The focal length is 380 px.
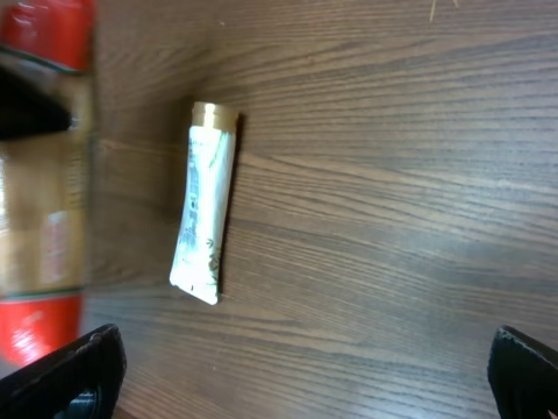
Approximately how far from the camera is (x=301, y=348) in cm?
37.9

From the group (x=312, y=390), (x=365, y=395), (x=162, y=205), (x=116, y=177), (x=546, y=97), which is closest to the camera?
(x=546, y=97)

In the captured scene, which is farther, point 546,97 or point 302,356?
point 302,356

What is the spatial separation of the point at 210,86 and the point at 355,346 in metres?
0.329

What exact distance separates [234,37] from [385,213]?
26.9 cm

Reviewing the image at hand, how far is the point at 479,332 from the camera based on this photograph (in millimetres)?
300

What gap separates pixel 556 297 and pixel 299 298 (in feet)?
0.728

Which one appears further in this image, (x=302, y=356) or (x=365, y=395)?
(x=302, y=356)

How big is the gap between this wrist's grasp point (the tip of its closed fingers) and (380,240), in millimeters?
265

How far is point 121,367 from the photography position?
0.097m

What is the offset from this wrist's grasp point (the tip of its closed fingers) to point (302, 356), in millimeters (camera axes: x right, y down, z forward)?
(18, 113, 283)

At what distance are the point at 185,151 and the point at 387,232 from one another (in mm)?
263

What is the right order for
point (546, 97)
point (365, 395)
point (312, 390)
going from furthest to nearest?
point (312, 390) > point (365, 395) > point (546, 97)

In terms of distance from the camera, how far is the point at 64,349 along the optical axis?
0.081 metres

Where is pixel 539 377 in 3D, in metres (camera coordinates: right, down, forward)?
(0.052, 0.034, 0.071)

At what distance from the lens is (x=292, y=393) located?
0.382 meters

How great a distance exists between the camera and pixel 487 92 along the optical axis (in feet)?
0.999

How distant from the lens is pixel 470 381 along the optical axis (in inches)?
11.89

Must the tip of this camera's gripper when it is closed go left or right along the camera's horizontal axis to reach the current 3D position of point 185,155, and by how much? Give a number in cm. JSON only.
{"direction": "left", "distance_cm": 11.9}

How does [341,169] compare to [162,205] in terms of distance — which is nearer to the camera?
[341,169]

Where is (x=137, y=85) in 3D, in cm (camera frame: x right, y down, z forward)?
(-18.7, -16.5, 51.3)

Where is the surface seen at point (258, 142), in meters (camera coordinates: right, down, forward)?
(-0.021, -0.073, 0.415)

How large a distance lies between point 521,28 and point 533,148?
0.100m

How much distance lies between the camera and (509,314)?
11.40 inches

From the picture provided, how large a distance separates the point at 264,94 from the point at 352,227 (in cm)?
17.6

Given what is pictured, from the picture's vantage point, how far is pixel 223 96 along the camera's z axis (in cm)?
44.2

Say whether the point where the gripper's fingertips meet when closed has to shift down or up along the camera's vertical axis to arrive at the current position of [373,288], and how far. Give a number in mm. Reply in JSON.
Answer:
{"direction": "down", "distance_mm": 38}
